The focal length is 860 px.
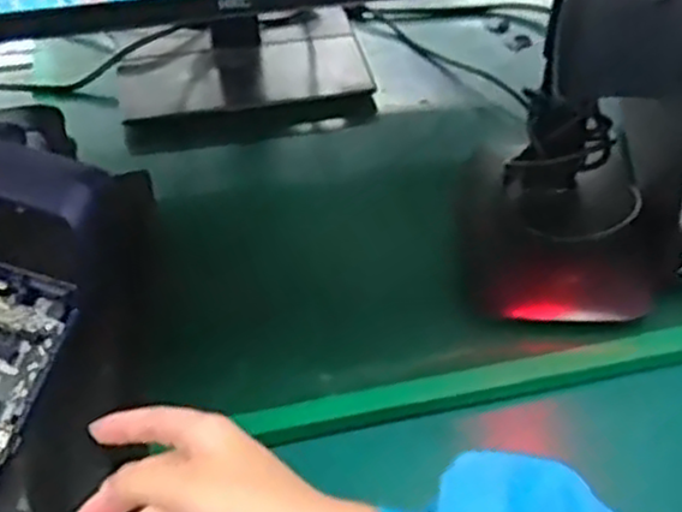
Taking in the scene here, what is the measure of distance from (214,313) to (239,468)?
0.731ft

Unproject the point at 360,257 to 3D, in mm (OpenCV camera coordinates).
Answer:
(15, 3, 637)

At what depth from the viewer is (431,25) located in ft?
2.948

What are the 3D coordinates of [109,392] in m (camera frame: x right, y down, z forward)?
(-0.120, 0.072, 0.447)

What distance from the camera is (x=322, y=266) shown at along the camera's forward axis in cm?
64.3

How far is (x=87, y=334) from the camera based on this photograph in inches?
17.31

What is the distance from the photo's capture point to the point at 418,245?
626 mm

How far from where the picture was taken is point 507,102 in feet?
2.424

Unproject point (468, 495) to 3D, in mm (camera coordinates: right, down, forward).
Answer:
(52, 98, 339)

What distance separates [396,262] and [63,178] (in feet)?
0.884

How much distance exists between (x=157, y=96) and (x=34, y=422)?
0.436 metres

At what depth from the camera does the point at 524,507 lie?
33.6 centimetres

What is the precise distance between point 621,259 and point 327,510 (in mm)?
298

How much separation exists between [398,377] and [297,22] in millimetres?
418

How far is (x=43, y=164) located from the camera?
0.426 m

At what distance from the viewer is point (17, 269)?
429mm

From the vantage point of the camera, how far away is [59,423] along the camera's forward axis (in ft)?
1.364
